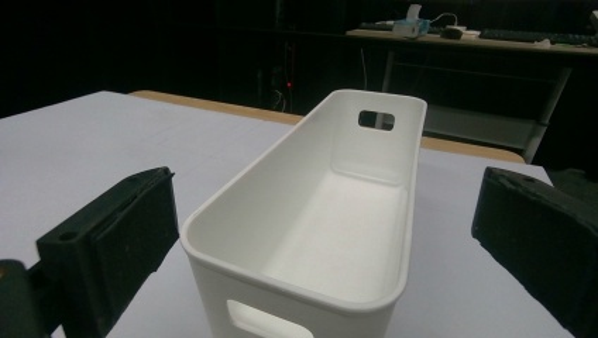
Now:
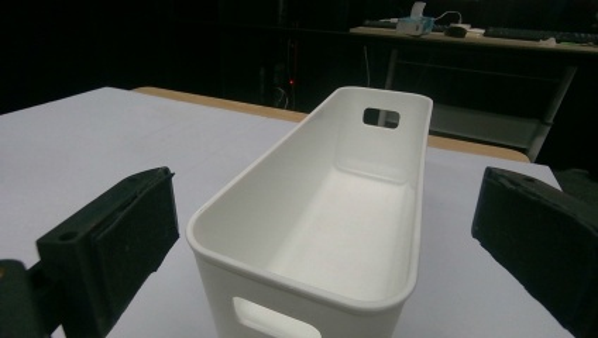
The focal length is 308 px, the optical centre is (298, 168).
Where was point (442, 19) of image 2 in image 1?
[437, 21]
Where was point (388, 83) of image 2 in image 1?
[385, 86]
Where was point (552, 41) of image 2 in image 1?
[546, 43]
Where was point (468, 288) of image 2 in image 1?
[463, 288]
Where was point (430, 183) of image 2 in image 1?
[426, 185]
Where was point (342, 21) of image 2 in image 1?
[338, 24]
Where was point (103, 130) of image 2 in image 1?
[100, 134]
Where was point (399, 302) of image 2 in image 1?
[390, 303]
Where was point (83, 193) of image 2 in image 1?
[80, 197]
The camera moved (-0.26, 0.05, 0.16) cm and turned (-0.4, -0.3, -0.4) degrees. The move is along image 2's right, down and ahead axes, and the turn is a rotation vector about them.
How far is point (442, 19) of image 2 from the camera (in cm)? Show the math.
In image 1: (437, 21)
Lens distortion: small
With the camera's turn undone = (437, 21) rotated by (0.4, 0.3, 0.4) degrees = (440, 19)
Disparity in x = 440 - 442 = -2 px, too small to triangulate
Depth by eye ~ 151.3 cm
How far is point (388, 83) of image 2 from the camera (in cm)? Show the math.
In image 1: (385, 86)
Lens distortion: small
With the camera's turn undone = (385, 86) rotated by (0.4, 0.3, 0.4) degrees = (387, 84)
Disparity in x = 387 - 388 = -1 px, too small to triangulate
Depth by eye ~ 165.8 cm
